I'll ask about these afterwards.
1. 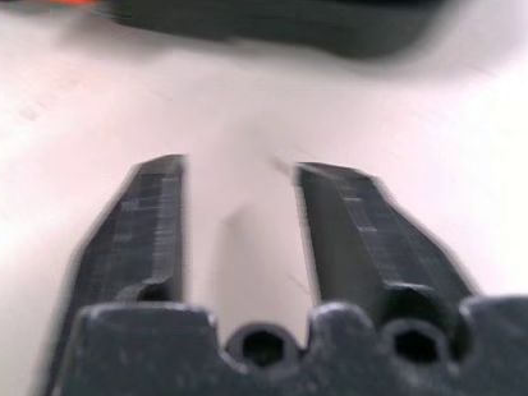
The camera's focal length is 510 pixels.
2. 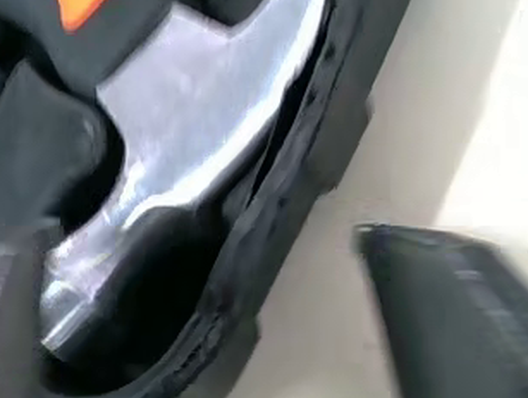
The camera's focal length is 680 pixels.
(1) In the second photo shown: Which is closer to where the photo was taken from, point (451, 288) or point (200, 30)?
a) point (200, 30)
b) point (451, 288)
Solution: b) point (451, 288)
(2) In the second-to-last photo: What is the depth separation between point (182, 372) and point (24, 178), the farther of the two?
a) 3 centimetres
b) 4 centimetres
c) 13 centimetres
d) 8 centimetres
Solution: d) 8 centimetres
